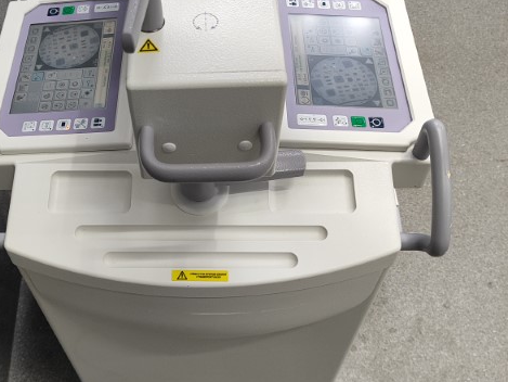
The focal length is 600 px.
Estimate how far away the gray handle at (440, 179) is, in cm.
86.3
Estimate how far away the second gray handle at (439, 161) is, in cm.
86.3
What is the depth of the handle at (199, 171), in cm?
76.9
